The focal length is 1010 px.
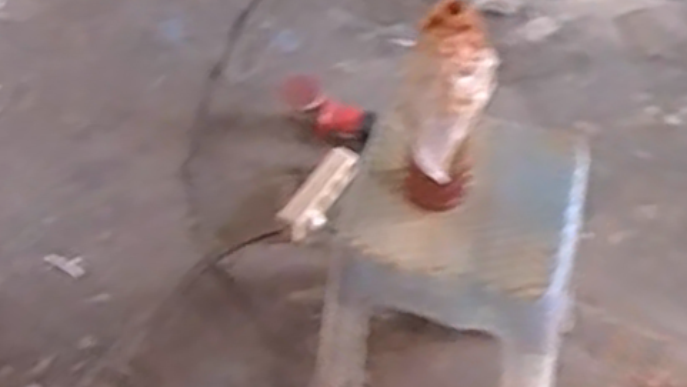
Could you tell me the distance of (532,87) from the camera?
2.055m

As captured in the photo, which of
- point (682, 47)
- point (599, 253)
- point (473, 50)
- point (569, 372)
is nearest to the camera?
point (473, 50)

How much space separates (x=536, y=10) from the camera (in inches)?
86.44

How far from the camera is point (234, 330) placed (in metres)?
1.710

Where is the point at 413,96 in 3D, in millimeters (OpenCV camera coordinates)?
(78, -110, 1148)

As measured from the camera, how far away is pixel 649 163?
1939 mm

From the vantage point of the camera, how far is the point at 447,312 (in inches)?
52.45

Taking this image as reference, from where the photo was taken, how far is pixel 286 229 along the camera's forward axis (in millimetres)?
1827

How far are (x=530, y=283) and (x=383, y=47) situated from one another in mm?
1073

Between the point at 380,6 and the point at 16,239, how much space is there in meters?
0.942

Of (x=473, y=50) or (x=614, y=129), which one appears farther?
(x=614, y=129)

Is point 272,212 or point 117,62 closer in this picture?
point 272,212

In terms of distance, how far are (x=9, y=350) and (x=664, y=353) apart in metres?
1.095

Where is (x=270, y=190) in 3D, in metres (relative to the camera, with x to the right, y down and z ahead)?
(-0.141, -0.006, 1.930)

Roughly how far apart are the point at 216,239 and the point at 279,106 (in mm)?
393

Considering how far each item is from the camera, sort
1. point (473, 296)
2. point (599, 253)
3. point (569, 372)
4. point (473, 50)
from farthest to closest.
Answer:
point (599, 253)
point (569, 372)
point (473, 296)
point (473, 50)

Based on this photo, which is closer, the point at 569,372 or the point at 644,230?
the point at 569,372

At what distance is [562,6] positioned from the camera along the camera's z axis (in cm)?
219.9

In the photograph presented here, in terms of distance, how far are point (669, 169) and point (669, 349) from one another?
381 millimetres

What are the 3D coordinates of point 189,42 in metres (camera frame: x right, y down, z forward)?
(-0.338, -0.332, 2.176)

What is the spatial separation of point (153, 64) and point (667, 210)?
1065 mm

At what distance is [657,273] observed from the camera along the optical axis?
1.799 m

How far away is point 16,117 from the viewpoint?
2063mm
